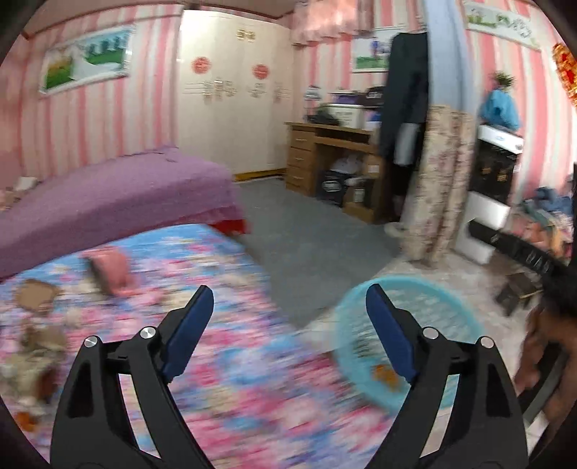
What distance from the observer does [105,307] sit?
238 millimetres

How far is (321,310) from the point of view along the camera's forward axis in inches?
36.02

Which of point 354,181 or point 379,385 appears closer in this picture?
point 379,385

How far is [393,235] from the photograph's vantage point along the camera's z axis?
1520 mm

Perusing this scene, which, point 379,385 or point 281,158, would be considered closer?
point 379,385

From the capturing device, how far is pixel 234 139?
7.735ft

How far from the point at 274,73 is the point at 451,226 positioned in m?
2.54

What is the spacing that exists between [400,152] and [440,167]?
380mm

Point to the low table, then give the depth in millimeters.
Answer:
(224, 379), 189 millimeters

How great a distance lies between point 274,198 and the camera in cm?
213.2

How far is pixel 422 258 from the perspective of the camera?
1213 millimetres

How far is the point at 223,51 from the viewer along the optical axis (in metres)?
1.78

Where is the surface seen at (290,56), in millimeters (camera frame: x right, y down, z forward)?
(32, -2288, 2287)

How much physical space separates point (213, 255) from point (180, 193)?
672 mm

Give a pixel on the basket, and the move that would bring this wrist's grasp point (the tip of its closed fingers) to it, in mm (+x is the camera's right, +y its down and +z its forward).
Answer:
(408,280), offset (210, 54, 214)

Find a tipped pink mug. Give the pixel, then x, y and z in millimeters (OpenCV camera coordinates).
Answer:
[112,267], at (-267, 57, 257)

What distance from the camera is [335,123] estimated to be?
1919 mm

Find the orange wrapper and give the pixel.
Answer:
(386, 375)

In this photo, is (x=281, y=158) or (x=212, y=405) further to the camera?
(x=281, y=158)

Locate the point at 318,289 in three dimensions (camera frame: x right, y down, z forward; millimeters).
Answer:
(145, 285, 1037)

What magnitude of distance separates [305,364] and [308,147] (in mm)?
2051
